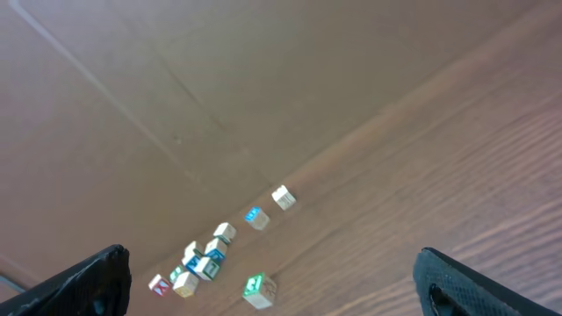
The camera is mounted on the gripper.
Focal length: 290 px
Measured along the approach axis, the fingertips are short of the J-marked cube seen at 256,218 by 14.4 inches.
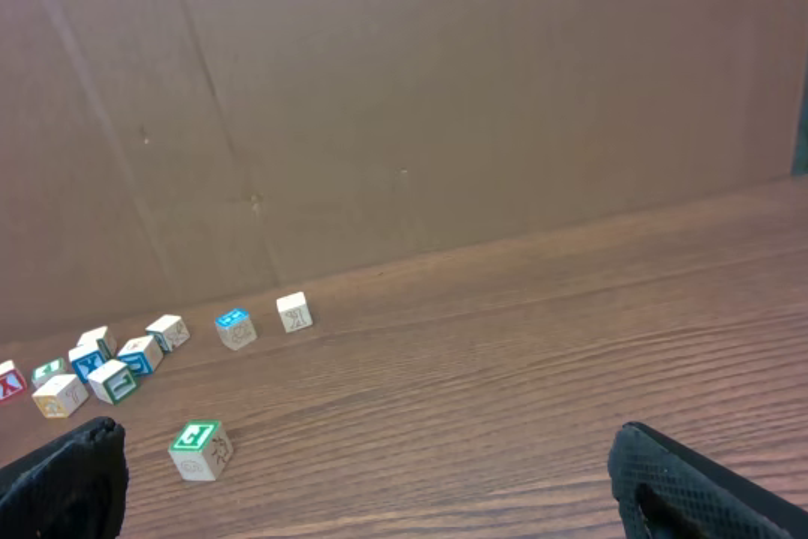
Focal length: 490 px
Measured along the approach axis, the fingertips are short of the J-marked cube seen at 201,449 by 7.4 inches.
